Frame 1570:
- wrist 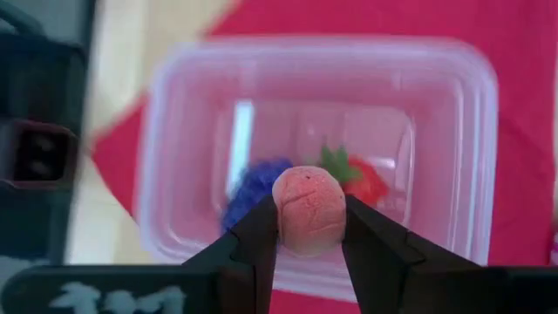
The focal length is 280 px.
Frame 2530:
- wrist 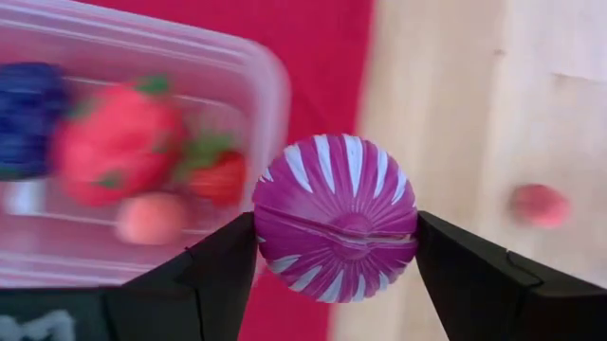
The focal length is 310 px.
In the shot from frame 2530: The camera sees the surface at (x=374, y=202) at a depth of 9.3 centimetres.
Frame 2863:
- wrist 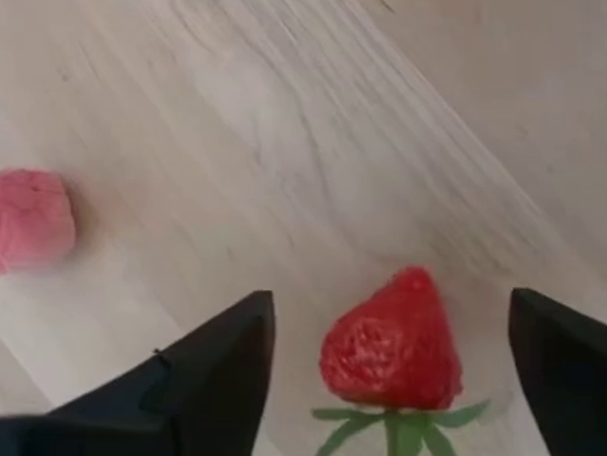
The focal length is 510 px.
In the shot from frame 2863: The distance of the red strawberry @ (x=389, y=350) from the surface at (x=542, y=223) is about 5.4 centimetres.
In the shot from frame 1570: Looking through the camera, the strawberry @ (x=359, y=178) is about 15.4 centimetres away.
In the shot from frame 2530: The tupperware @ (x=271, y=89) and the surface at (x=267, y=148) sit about 2.7 centimetres from each other.
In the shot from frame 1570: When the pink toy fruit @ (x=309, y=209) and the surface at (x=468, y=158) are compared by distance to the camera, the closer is the pink toy fruit @ (x=309, y=209).
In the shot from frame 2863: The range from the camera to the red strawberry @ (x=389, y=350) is 10.3 centimetres.
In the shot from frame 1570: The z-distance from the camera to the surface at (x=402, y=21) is 18.1 centimetres.
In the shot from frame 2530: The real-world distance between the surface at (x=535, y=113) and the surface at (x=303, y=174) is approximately 21.4 centimetres.
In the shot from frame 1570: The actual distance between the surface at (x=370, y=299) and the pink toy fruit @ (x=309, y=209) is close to 3.0 centimetres.
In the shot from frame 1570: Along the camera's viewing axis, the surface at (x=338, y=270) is 13.9 centimetres out.
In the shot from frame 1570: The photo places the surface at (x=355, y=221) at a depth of 8.5 centimetres.
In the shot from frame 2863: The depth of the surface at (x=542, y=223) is 12.4 centimetres.
